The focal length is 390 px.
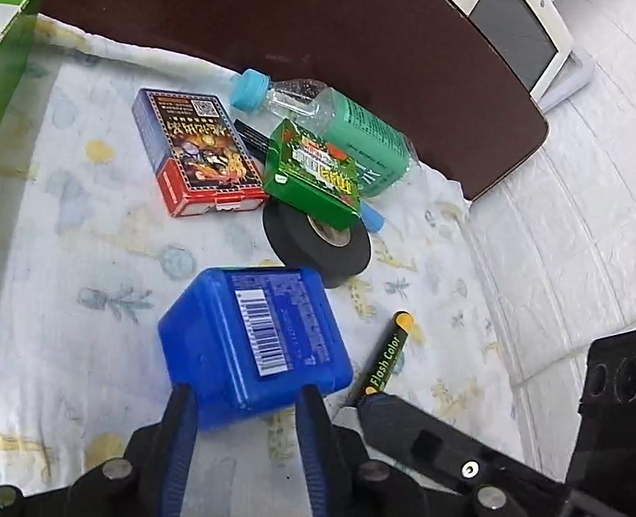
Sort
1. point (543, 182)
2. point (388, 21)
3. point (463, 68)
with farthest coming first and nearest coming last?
point (543, 182)
point (463, 68)
point (388, 21)

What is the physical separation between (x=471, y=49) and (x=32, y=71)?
0.326 m

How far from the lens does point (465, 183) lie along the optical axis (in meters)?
0.450

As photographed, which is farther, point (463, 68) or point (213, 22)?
point (463, 68)

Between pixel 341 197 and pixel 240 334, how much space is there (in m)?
0.128

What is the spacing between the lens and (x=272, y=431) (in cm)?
16.8

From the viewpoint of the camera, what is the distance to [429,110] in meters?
0.336

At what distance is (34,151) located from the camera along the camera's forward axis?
0.509 feet

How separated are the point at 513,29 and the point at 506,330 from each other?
351mm

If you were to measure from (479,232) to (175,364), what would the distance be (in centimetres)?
46.0

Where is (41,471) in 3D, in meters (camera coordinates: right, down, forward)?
(-0.094, 0.073, 0.096)

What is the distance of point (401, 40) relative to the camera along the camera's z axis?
0.266 metres

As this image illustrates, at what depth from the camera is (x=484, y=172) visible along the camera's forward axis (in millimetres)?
437

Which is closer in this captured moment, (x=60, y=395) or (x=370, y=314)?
(x=60, y=395)

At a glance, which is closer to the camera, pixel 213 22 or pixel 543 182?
pixel 213 22

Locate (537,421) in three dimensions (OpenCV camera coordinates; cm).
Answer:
(27.4, 18.3, 39.1)

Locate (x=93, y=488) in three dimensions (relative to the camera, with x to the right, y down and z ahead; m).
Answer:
(-0.045, 0.047, 0.061)

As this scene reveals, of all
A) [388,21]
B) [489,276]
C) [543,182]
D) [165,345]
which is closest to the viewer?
[165,345]

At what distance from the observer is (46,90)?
175 millimetres

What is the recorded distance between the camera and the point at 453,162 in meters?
0.409

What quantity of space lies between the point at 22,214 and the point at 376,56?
0.263 metres

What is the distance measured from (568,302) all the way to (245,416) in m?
0.425

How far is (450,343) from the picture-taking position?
12.24 inches
